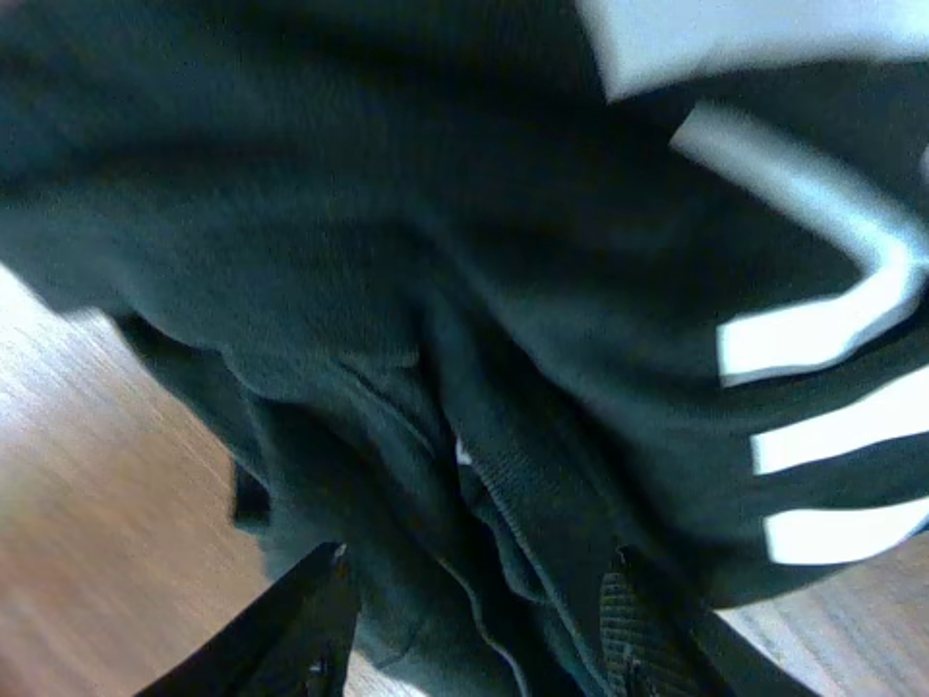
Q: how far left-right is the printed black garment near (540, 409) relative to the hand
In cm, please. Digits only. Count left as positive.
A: -1.3
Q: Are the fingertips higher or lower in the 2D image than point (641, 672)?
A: higher
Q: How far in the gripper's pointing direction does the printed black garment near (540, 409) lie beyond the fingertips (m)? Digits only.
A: 0.037
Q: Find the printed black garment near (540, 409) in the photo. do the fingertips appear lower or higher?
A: lower
